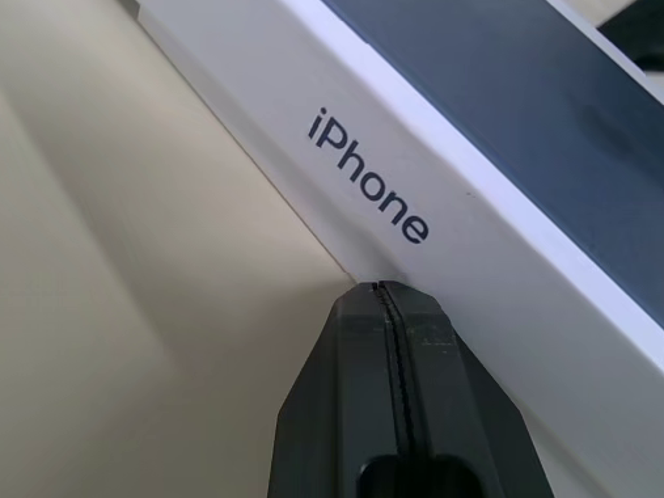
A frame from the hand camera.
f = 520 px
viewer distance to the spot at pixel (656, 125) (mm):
126
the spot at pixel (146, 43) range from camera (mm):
116
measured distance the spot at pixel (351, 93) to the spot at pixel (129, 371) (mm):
57
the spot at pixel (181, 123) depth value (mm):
114
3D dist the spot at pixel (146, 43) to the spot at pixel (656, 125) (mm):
123
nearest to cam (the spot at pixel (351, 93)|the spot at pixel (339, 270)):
spot at pixel (351, 93)
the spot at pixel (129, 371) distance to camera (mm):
83
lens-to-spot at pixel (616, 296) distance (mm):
72
